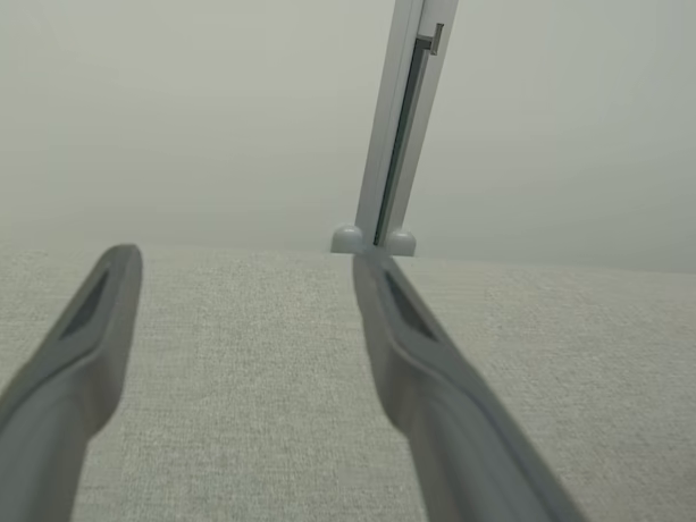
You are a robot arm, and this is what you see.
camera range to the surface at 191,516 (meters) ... 0.222
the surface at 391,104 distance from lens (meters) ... 0.672
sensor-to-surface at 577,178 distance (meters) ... 0.753
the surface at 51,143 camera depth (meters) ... 0.641
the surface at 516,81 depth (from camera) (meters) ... 0.675
